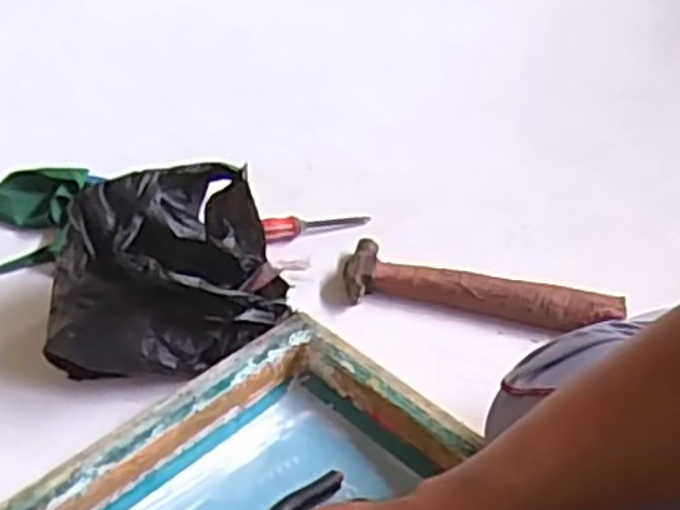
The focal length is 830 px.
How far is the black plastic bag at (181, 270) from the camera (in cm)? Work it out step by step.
Edges: (51, 285), (288, 285)
Real size across the view ≈ 20.7 cm
Size in the image = 288 − 51 = 237 px
Depth = focal length × real size / size in the image = 830 × 20.7 / 237 = 72.5 cm
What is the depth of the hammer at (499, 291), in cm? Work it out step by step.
Edges: (341, 269), (625, 305)
Real size across the view ≈ 28.0 cm
Size in the image = √((625 − 341)² + (305 − 269)²) = 286 px
Depth = focal length × real size / size in the image = 830 × 28.0 / 286 = 81.3 cm
